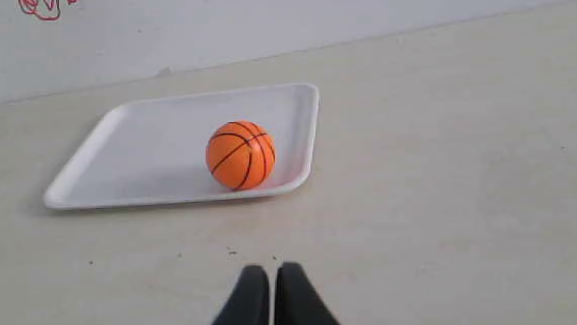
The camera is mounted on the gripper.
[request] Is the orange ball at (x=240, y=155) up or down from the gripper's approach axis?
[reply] Down
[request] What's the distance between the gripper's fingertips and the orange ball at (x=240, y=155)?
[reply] Approx. 11.7 in
